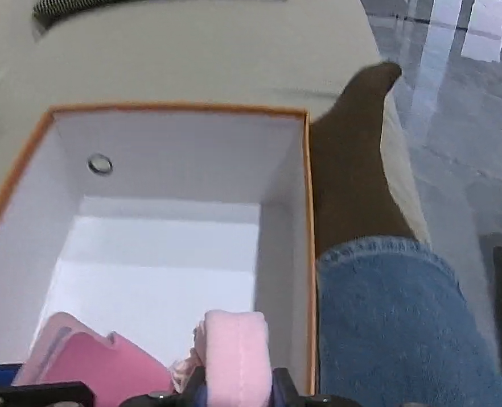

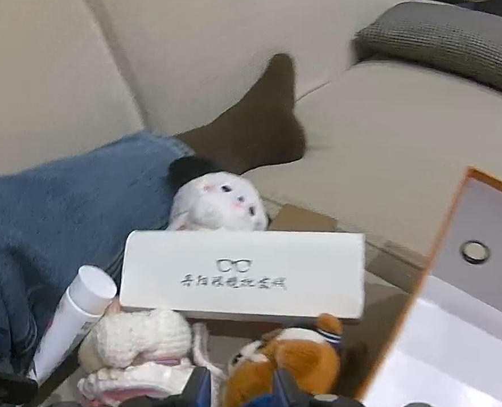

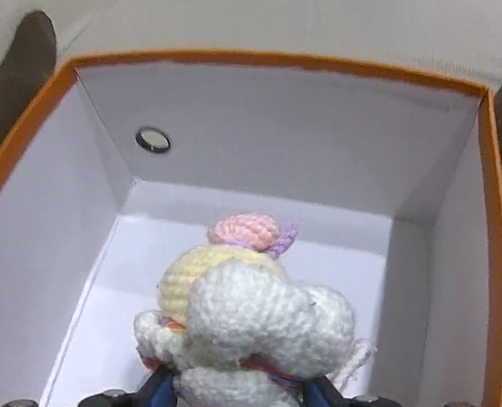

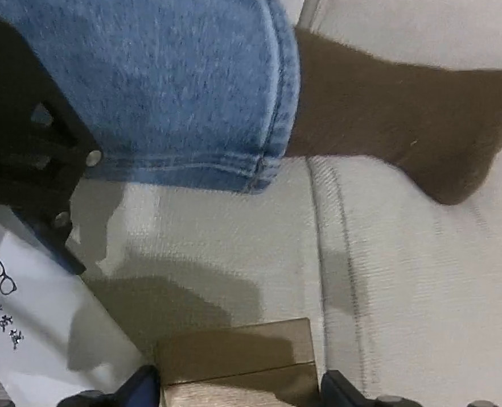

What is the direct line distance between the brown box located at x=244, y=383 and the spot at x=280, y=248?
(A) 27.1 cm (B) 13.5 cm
(B)
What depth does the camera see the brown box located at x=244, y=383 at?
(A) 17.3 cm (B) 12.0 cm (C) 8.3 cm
(B)
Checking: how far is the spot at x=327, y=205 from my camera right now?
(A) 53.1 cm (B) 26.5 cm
(B)
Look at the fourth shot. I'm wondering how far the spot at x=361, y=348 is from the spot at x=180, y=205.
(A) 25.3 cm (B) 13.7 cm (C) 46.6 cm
(B)
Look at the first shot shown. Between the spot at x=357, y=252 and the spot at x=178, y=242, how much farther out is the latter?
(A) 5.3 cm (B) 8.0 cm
(B)
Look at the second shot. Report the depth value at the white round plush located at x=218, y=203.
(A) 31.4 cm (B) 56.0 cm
(A)
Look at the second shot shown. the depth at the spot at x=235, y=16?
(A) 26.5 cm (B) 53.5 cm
(B)
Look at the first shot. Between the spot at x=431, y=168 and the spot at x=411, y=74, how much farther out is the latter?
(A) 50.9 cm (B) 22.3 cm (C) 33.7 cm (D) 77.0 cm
(C)
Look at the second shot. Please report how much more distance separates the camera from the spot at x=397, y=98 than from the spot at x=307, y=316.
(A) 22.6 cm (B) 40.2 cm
(B)
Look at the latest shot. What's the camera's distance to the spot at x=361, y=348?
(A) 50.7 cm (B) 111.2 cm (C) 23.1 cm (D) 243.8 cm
(C)
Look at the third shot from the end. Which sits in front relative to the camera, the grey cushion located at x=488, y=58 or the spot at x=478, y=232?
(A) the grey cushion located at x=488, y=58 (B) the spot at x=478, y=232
(B)
